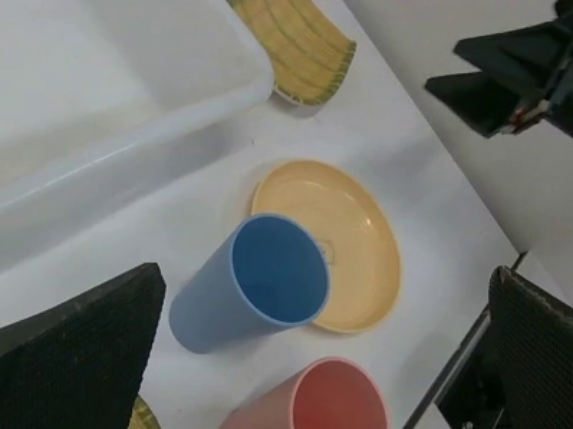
Question: in the picture how much farther away point 401,3 is than point 556,23
Use m.
Answer: ~0.425 m

Question: Which of point 460,428 and point 415,254 is at the greater distance from the camera?
Answer: point 415,254

Question: Compute the depth of point 180,399 in camera coordinates. Use m.
Answer: ~0.460 m

Question: What's the depth of point 451,122 in this frame, in m?
Answer: ~0.872 m

Question: Point 567,145 — depth, in m?
Answer: ~0.781 m

